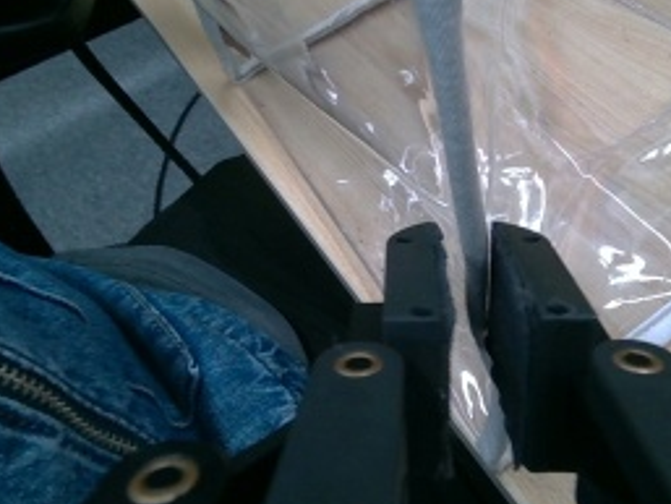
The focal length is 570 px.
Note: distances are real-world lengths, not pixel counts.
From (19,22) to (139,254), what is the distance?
141 mm

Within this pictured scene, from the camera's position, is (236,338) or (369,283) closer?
(369,283)

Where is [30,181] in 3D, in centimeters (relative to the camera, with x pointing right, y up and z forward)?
(-63.6, 15.1, 128.3)

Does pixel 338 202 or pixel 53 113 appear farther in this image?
pixel 53 113

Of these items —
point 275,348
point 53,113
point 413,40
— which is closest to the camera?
point 275,348

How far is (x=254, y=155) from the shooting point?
27.6 cm

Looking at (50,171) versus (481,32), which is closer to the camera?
(481,32)

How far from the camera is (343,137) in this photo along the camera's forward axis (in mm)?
269

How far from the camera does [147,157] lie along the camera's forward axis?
1.234 metres

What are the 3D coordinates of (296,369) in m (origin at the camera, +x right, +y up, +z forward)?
(-0.015, -0.047, 0.236)

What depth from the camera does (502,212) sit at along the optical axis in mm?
221

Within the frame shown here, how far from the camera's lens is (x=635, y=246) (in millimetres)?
197

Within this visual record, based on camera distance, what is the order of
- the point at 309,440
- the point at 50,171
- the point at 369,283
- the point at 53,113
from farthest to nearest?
the point at 53,113 > the point at 50,171 > the point at 369,283 > the point at 309,440

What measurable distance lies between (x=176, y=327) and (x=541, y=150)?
6.72 inches

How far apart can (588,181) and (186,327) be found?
17.6 cm

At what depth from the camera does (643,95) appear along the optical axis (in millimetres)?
236

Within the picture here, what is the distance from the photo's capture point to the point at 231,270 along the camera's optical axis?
30.9cm

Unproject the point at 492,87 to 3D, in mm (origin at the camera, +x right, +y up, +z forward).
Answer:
(75, 80, 264)

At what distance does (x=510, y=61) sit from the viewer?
0.890 feet

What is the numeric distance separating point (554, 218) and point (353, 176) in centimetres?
8.9

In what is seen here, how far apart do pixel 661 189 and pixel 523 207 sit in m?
0.055

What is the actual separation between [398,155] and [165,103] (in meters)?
1.137

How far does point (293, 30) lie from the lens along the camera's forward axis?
32.3 centimetres
